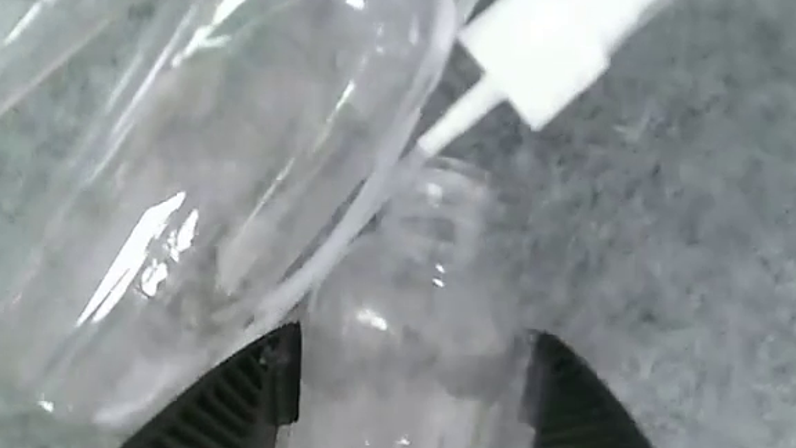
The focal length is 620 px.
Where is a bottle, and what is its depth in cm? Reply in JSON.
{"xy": [281, 76], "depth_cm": 12.9}
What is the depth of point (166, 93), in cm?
13.0
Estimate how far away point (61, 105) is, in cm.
13.1
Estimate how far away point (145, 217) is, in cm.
14.0
